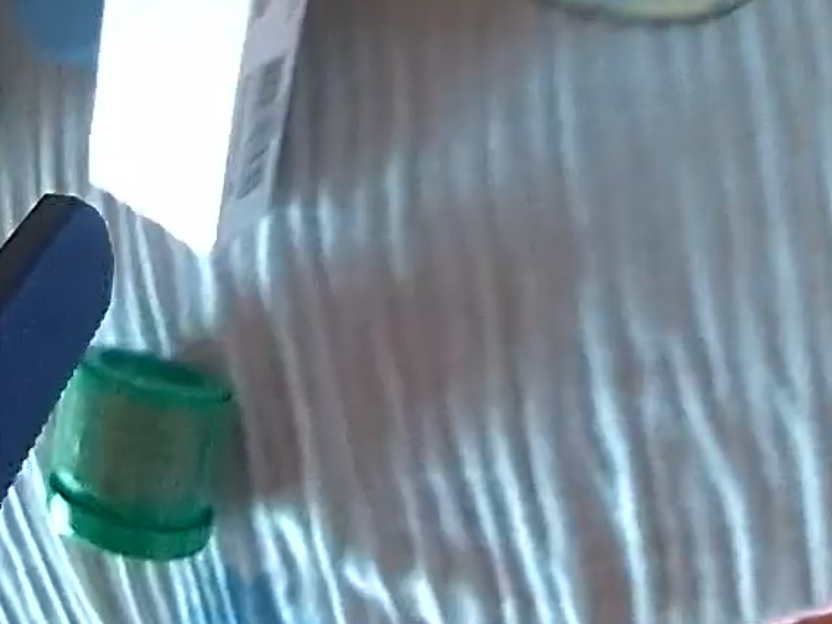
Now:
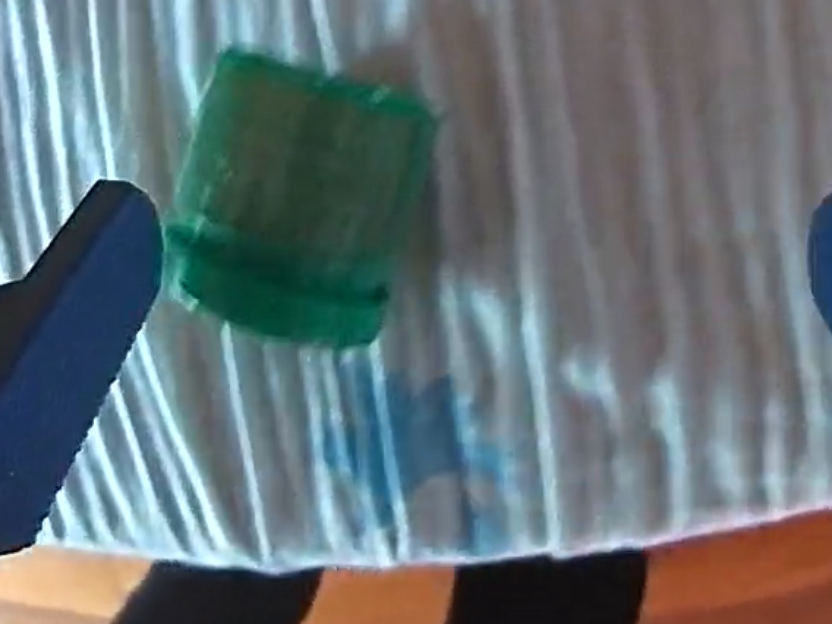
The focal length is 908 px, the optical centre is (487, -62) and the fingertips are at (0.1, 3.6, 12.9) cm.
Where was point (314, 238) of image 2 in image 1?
[149, 491]
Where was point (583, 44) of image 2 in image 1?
[344, 340]
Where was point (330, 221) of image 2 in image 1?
[160, 479]
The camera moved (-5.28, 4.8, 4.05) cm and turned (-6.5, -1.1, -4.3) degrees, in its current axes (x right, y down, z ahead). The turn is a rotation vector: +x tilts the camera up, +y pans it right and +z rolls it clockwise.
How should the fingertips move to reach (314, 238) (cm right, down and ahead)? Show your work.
Same point in image 1: (149, 491)
Lens distortion: too large to triangulate
Estimated depth ≈ 13.2 cm
Right of the camera ≈ -2.7 cm
Down from the camera ≈ 4.6 cm
From the fingertips = (right, down, depth) - fingertips = (-2.7, 4.6, 13.2) - (0.1, 3.6, 12.9) = (-2.8, 1.0, 0.3) cm
Would the fingertips close on that exact spot? maybe
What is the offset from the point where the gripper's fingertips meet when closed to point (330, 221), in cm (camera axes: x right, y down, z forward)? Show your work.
Same point in image 1: (160, 479)
Lens distortion: too large to triangulate
Estimated depth ≈ 13.3 cm
Right of the camera ≈ -2.4 cm
Down from the camera ≈ 4.3 cm
From the fingertips = (right, down, depth) - fingertips = (-2.4, 4.3, 13.3) - (0.1, 3.6, 12.9) = (-2.5, 0.7, 0.4) cm
Would the fingertips close on that exact spot? maybe
